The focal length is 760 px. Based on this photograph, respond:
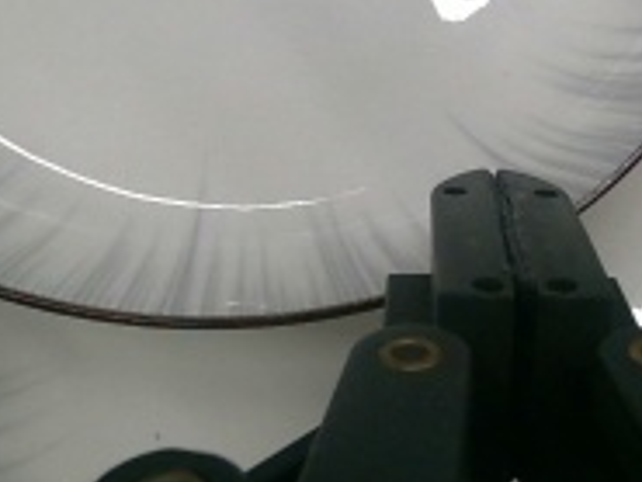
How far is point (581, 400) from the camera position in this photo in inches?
2.89

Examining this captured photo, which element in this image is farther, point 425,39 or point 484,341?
point 425,39

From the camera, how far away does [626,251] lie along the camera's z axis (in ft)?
0.426

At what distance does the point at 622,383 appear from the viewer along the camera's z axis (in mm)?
63

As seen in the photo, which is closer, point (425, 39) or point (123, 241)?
point (123, 241)

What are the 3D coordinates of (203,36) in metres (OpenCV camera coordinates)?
(-0.023, -0.041, 0.156)

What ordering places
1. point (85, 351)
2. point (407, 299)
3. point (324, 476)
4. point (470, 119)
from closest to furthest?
point (324, 476), point (407, 299), point (85, 351), point (470, 119)

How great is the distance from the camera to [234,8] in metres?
0.159

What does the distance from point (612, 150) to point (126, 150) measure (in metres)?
0.086

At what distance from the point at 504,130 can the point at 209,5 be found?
67 mm

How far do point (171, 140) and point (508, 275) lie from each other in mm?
84

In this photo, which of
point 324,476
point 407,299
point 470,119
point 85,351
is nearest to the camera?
point 324,476

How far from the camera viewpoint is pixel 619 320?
73 mm

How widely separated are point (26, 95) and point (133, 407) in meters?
0.061

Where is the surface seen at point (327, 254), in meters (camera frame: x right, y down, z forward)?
(0.002, 0.002, 0.129)

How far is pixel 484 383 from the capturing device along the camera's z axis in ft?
0.251

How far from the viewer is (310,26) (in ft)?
0.517

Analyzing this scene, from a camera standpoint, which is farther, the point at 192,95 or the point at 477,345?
the point at 192,95

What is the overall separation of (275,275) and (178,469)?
0.065 meters

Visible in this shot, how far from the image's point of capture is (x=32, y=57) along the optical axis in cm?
14.5

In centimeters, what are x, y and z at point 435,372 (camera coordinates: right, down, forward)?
(1.0, 1.2, 6.7)

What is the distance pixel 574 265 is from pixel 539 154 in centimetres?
5.7

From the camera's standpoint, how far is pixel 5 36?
5.69 inches
